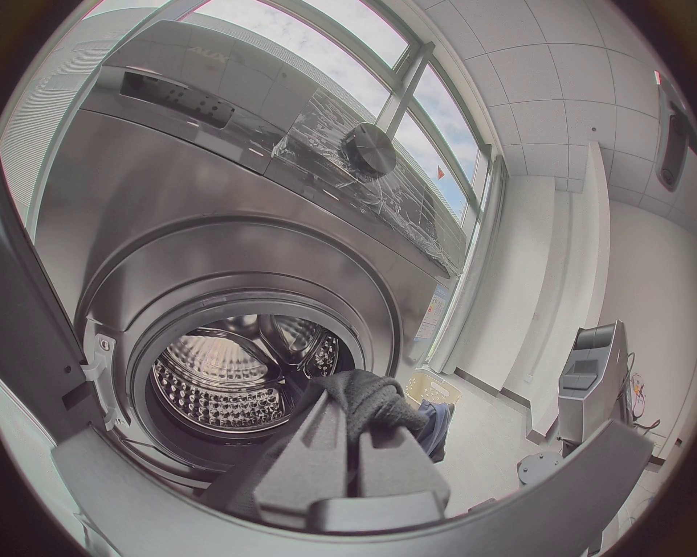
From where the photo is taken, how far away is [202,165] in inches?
4.08

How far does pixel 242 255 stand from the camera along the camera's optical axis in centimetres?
15.1

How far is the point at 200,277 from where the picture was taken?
136 mm

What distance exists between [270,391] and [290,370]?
88mm

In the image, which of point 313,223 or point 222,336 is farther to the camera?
point 222,336

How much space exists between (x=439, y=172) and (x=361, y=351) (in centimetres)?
177.0

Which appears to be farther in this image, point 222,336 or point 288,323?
point 288,323

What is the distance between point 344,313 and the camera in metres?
0.228

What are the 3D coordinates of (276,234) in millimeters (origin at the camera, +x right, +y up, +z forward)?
(-65, 39, 161)

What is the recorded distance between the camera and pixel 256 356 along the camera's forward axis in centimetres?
47.2

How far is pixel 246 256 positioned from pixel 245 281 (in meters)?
0.023

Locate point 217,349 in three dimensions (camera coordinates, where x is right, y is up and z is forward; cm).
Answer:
(-34.4, -18.8, 41.6)

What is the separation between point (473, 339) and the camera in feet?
6.282

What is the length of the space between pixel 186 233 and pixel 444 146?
6.209 feet

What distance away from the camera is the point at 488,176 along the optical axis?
1.870 meters

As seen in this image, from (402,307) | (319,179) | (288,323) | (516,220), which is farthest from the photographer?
(516,220)

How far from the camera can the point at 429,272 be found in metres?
0.283

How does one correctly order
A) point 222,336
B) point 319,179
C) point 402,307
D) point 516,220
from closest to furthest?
point 319,179 < point 402,307 < point 222,336 < point 516,220

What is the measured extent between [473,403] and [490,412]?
8.10 inches

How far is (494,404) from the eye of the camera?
142.6cm

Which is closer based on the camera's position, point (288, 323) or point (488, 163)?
point (288, 323)

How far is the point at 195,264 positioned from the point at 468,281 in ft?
7.545

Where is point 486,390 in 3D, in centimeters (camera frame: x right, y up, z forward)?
(159.8, -130.5, 166.9)
